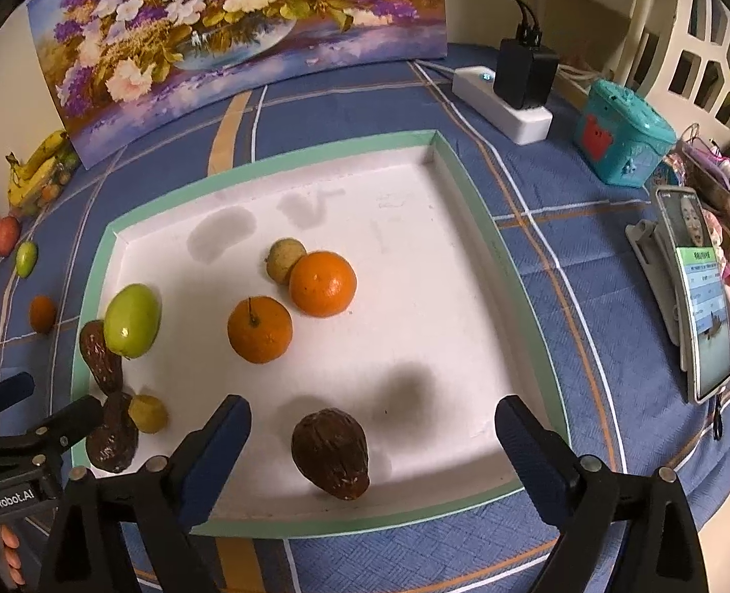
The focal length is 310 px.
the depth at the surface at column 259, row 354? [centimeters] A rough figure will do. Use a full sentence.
The depth of the surface at column 259, row 354 is 15 centimeters.
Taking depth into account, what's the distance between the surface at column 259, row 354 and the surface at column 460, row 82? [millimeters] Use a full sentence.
The estimated distance from the surface at column 460, row 82 to the surface at column 259, row 354 is 321 millimeters.
